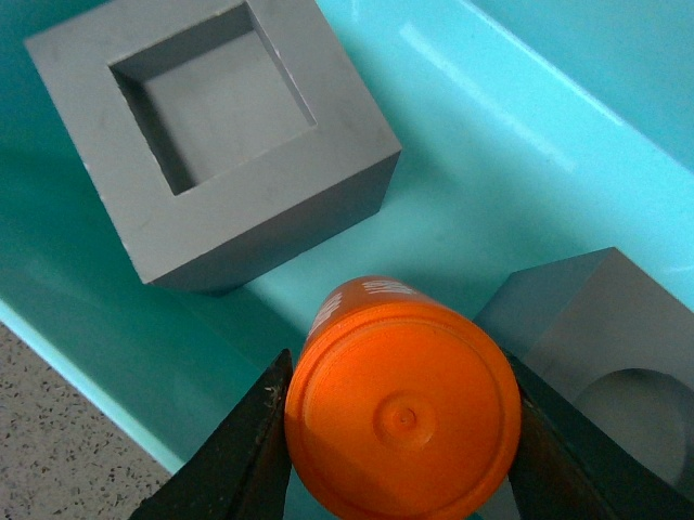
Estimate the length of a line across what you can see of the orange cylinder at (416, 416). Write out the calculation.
True size ≈ 4.4 cm
Opposite edges: (295, 371), (514, 453)
Size in the image = sqrt((514 - 295)^2 + (453 - 371)^2) = 234 px
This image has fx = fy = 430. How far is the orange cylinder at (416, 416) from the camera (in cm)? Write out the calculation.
Distance = focal length * true size / size in the image = 430 * 4.4 / 234 = 8.1 cm
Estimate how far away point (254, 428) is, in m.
0.07
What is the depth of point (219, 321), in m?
0.20
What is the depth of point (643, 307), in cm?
13.2
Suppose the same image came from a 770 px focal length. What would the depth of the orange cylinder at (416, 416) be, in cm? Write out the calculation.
Distance = focal length * true size / size in the image = 770 * 4.4 / 234 = 14.5 cm
